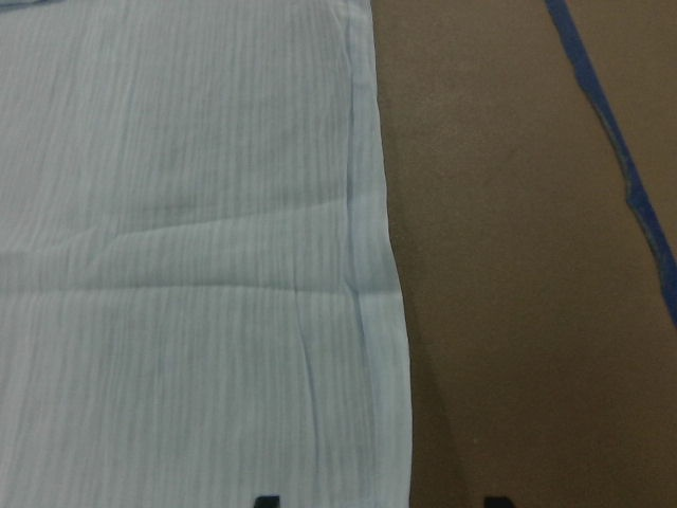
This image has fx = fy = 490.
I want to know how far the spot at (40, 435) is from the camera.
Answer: Roughly 19.5 cm.
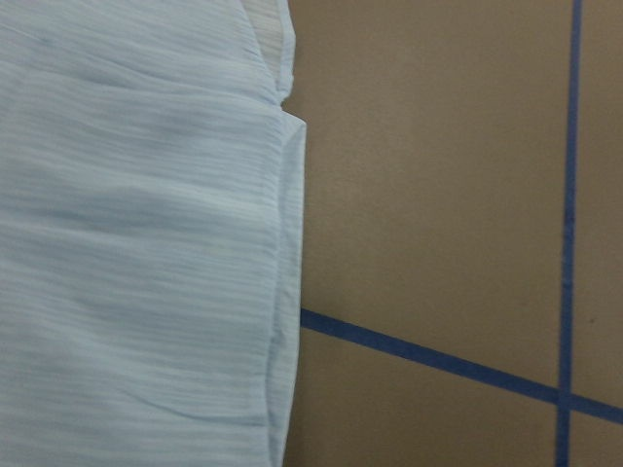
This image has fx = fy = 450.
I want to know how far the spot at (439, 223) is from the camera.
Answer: Roughly 29.6 cm.
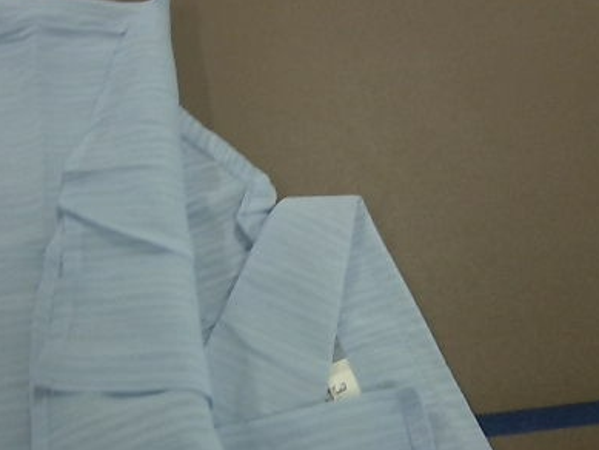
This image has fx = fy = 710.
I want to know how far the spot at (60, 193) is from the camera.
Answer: Roughly 34.7 cm.
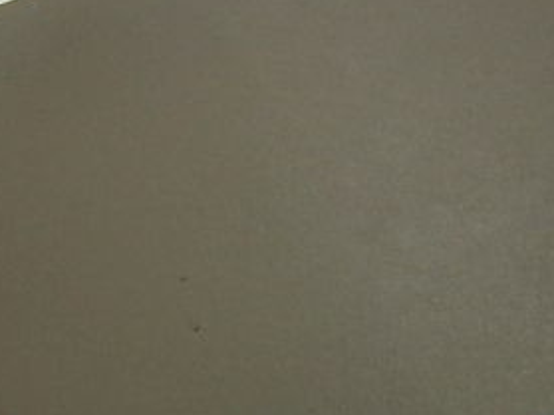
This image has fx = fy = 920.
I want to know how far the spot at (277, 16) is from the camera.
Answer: Roughly 38.1 cm.
